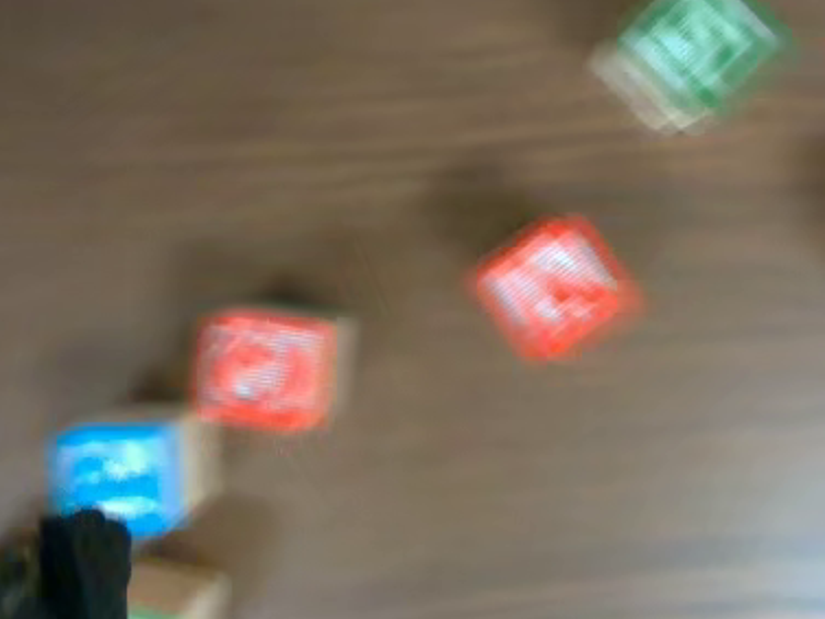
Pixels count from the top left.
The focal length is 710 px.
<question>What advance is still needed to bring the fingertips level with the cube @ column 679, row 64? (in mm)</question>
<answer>130 millimetres</answer>
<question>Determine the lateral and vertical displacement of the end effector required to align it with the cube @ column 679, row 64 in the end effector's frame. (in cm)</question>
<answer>6 centimetres right, 4 centimetres up</answer>
